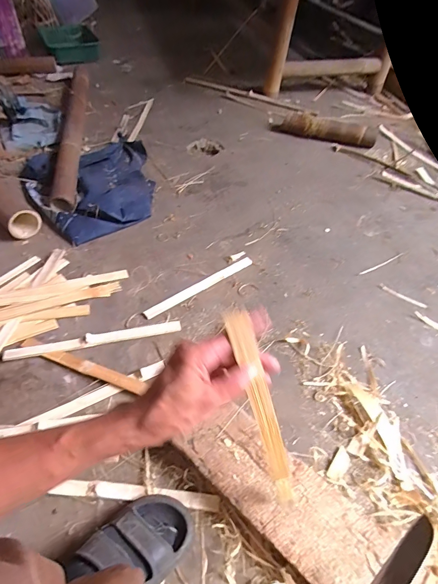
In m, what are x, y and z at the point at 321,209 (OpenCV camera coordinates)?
(0.309, -0.248, 1.036)

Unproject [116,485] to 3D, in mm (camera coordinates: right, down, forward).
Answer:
(-166, 313, 558)

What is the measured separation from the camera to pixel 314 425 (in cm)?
64.0

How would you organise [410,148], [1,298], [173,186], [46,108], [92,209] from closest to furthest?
[1,298] → [92,209] → [173,186] → [410,148] → [46,108]

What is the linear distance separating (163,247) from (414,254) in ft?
2.198

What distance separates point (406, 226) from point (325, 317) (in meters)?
0.446

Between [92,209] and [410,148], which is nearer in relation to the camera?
[92,209]

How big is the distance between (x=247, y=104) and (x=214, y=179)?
1.786 feet

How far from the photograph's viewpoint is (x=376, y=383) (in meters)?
0.695

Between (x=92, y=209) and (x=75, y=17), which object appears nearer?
(x=92, y=209)

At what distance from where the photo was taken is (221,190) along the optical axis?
107.8 centimetres

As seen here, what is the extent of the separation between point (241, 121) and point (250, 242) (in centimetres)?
66.5

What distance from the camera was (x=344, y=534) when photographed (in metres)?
0.494

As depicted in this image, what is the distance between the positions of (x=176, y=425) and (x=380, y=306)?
672 millimetres

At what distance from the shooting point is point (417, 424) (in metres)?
0.645

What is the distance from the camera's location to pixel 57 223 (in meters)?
0.940

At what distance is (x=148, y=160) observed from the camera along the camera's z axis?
3.853 ft

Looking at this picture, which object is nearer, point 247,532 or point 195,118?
point 247,532

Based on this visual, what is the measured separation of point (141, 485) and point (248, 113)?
4.362 ft

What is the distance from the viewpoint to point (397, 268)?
89.9cm

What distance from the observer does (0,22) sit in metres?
1.534

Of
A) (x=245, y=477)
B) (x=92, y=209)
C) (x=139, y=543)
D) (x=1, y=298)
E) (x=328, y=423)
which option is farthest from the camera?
(x=92, y=209)

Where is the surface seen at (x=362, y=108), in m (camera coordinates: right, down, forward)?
(0.602, -0.769, 1.451)
